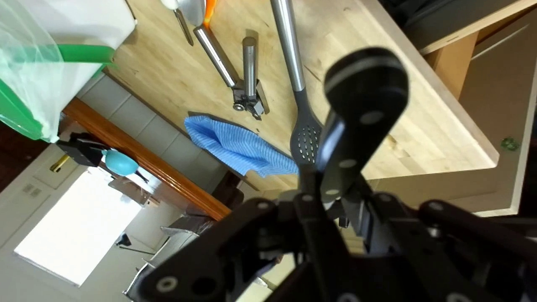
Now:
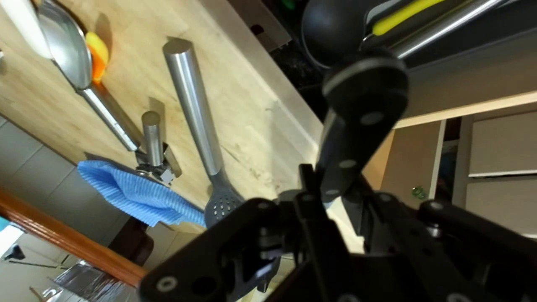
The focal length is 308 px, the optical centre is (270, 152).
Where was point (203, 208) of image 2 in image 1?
[287, 148]
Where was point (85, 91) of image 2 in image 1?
[198, 31]
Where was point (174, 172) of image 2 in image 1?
[264, 107]
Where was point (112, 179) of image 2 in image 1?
[211, 130]
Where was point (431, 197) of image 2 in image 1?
[525, 145]
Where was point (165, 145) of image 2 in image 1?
[257, 80]
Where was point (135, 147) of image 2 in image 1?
[233, 83]
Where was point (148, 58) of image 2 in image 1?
out of view
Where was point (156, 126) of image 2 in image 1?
[253, 47]
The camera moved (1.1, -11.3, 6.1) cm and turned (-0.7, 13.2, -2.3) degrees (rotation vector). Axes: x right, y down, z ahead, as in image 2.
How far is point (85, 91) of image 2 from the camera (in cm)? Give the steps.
In image 1: (198, 31)
Lens distortion: small
With the camera's turn undone = (198, 31) rotated by (0.7, -13.2, 2.3) degrees = (122, 12)
Disparity in y = 12 - 91 = -79 px
Pixels from centre = 12 - 152 = -140 px
Depth = (focal length * move down - pixels from centre * move ahead) / disparity = (308 * (-11.3) - (-140) * 6.1) / (-79) = (-3480.4 - (-854)) / (-79) = -2626.4 / (-79) = 33.2 cm
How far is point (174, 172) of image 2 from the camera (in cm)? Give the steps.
In image 1: (264, 107)
Lens distortion: small
With the camera's turn undone = (264, 107) rotated by (0.7, -13.2, 2.3) degrees = (193, 100)
Disparity in y = 100 - 172 = -72 px
Pixels from centre = 100 - 152 = -52 px
Depth = (focal length * move down - pixels from centre * move ahead) / disparity = (308 * (-11.3) - (-52) * 6.1) / (-72) = (-3480.4 - (-317.2)) / (-72) = -3163.2 / (-72) = 43.9 cm
